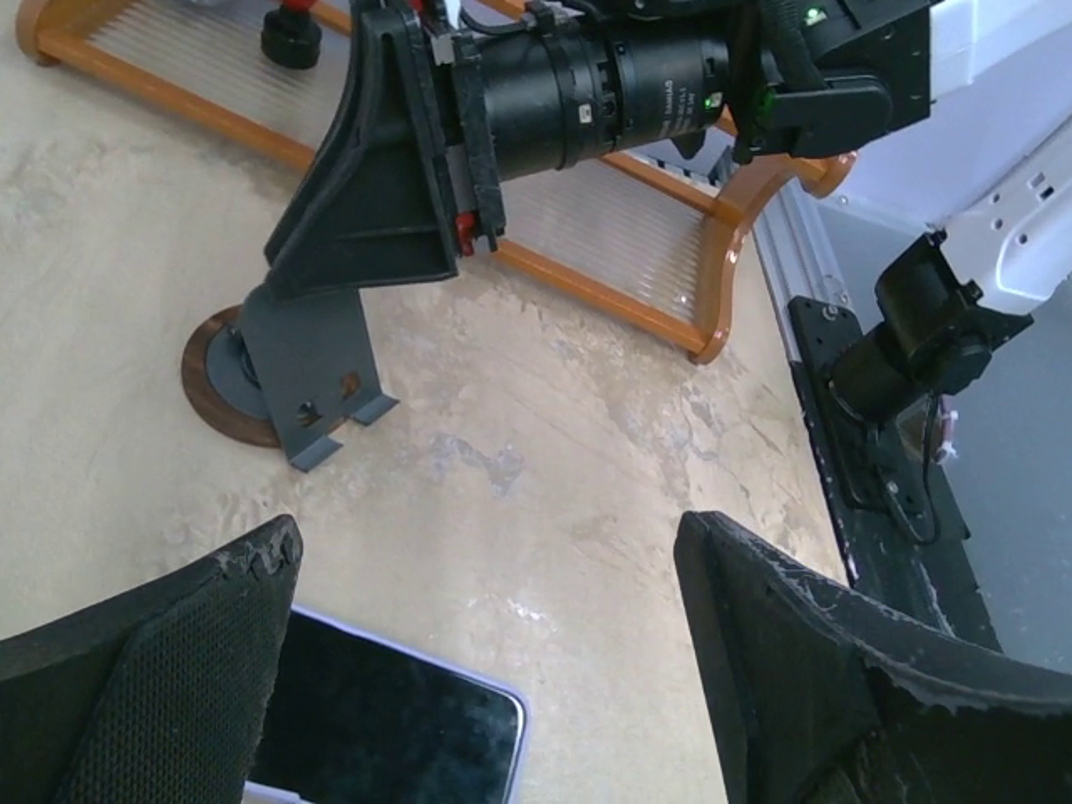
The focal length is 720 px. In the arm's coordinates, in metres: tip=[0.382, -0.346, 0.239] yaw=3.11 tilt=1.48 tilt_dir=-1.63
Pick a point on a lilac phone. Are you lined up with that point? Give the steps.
Lilac phone: pixel (389, 729)
Where the gripper would land if lowered vertically: (354, 744)
Gap right in the image: about 0.015 m
Gap up in the image: about 0.006 m
Image right, in the arm's axes = (cos(yaw), sin(yaw)) = (cos(3.11), sin(3.11)) = (-1.000, 0.032)
Image up, in the arm's axes = (-sin(yaw), cos(yaw)) = (-0.032, -1.000)
Move = gap right * image right + gap up * image up = 0.015 * (-1.000, 0.032) + 0.006 * (-0.032, -1.000) = (-0.015, -0.006) m
New position = tip + move = (0.382, -0.346) + (-0.015, -0.006) = (0.367, -0.352) m
Length of the move = sqrt((-0.015)^2 + (-0.006)^2) = 0.016 m
Lined up (within 0.02 m)? 0.016 < 0.02, so yes
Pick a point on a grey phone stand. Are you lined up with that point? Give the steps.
Grey phone stand: pixel (305, 360)
Where the gripper would land if lowered vertically: (354, 744)
Gap right in the image: about -0.055 m
Gap up in the image: about 0.158 m
Image right, in the arm's axes = (cos(yaw), sin(yaw)) = (cos(3.11), sin(3.11)) = (-1.000, 0.032)
Image up, in the arm's axes = (-sin(yaw), cos(yaw)) = (-0.032, -1.000)
Move = gap right * image right + gap up * image up = -0.055 * (-1.000, 0.032) + 0.158 * (-0.032, -1.000) = (0.050, -0.160) m
New position = tip + move = (0.382, -0.346) + (0.050, -0.160) = (0.432, -0.506) m
Length of the move = sqrt(0.050^2 + (-0.160)^2) = 0.168 m
Lined up (within 0.02 m)? 0.168 >= 0.02, so no
